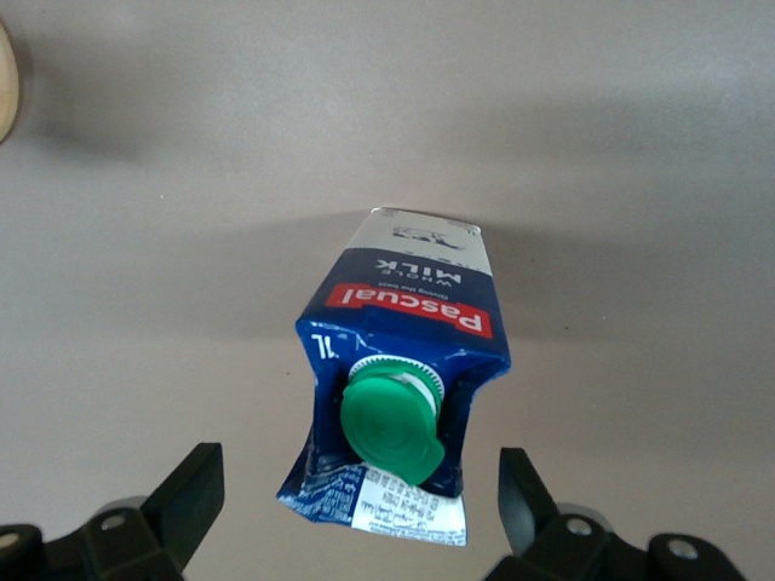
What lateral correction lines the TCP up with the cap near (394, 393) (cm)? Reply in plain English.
Just about 1.1 centimeters to the right.
